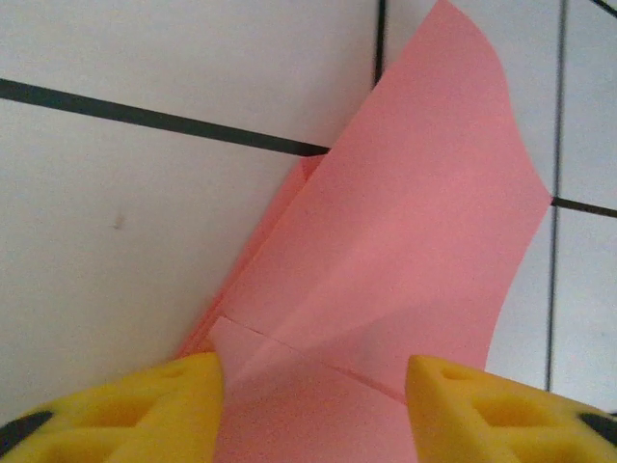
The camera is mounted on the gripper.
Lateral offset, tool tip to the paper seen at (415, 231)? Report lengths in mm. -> right by 33 mm
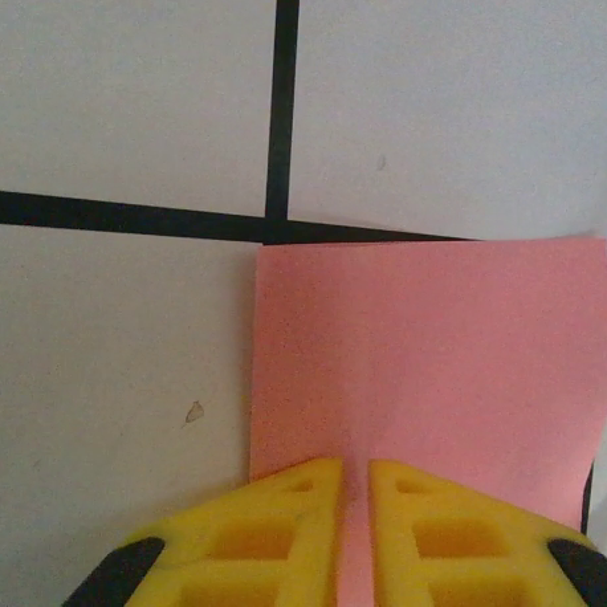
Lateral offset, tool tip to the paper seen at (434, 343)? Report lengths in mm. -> right by 16 mm
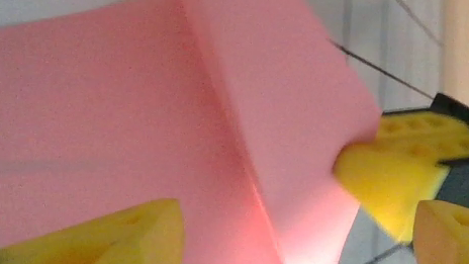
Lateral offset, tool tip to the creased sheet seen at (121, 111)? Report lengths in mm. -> left by 74 mm
